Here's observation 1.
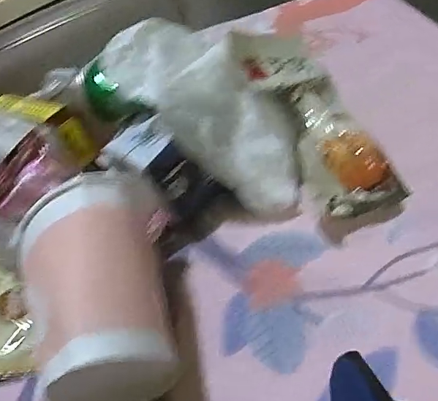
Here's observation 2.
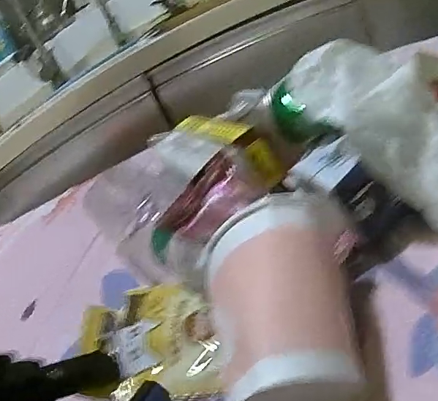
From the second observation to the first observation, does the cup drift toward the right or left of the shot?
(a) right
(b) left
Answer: (b)
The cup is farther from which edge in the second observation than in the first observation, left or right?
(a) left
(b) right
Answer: (a)
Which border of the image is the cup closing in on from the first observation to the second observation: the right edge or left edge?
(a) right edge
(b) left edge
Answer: (a)
